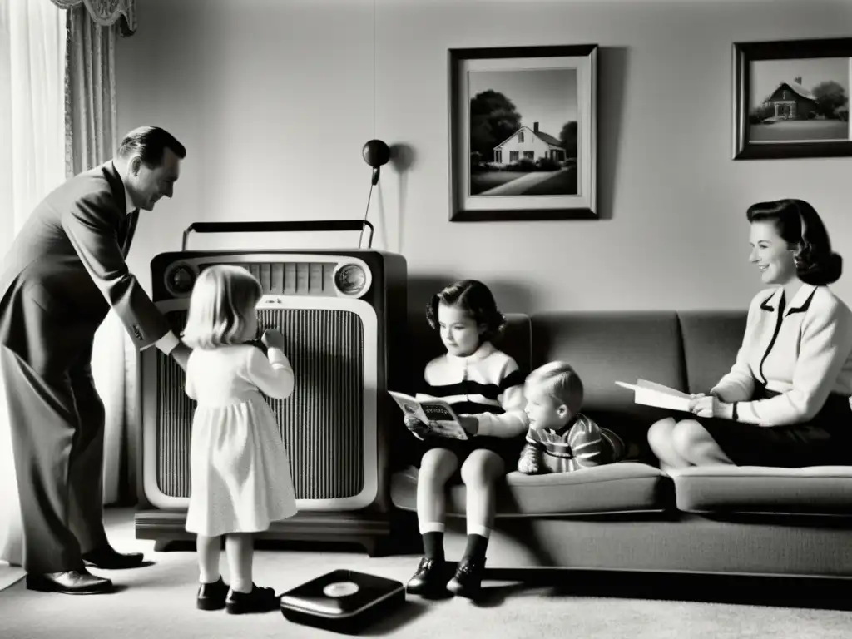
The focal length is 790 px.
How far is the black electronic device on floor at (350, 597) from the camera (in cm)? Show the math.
Edges: (284, 592), (393, 610)
Actual size ≈ 24.1 cm
Apparent size = √((393 − 284)² + (610 − 592)²) = 110 px
Depth = focal length × actual size ÷ apparent size = 790 × 24.1 ÷ 110 = 173.1 cm
